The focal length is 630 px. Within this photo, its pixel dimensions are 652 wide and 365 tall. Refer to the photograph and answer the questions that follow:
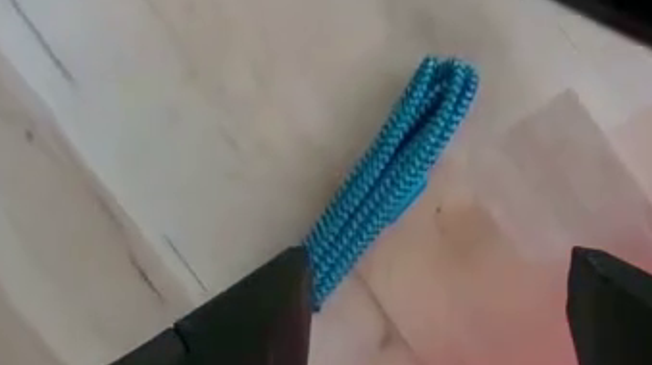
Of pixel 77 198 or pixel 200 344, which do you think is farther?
pixel 77 198

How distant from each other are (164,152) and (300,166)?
0.041 m

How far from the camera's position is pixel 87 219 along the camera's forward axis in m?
0.199

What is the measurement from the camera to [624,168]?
18.8cm

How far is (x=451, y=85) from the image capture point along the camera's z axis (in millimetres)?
174

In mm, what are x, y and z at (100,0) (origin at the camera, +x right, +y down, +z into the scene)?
(-66, -54, 194)

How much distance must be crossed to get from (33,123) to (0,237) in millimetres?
36

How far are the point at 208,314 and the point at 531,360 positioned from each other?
0.145 m

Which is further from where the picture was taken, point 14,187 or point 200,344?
point 14,187

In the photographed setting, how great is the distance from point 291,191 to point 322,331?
45 millimetres

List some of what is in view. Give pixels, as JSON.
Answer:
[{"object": "braided blue cable", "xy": [383, 179]}]

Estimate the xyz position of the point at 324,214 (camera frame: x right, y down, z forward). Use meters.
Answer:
(0.000, 0.009, 0.188)

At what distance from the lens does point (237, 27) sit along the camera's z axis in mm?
192

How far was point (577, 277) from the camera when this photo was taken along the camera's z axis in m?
0.097

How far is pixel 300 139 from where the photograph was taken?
0.194 metres

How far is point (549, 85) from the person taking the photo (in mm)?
188

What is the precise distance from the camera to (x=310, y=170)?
0.194m
